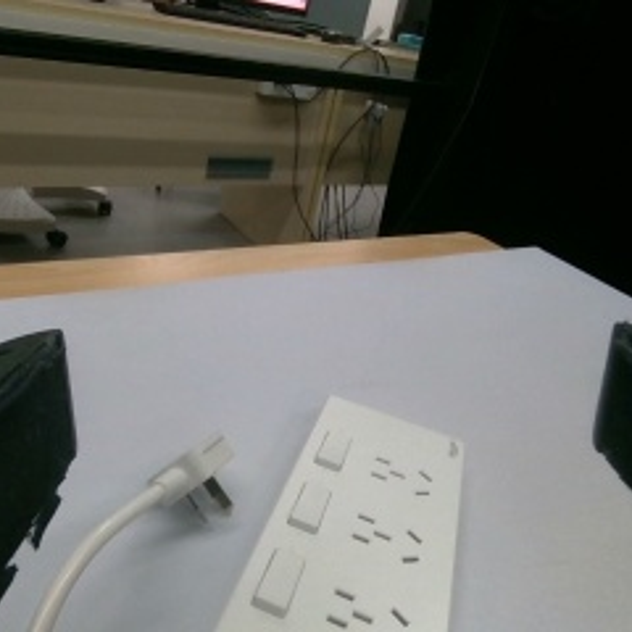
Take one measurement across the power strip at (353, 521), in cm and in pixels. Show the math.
Real size ≈ 8.9 cm
Opposite edges: (272, 514), (455, 530)
Apparent size = sqrt((455 - 272)^2 + (530 - 514)^2) = 184 px
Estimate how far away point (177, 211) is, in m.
2.221
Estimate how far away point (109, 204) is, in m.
2.076
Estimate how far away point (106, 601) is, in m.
0.238
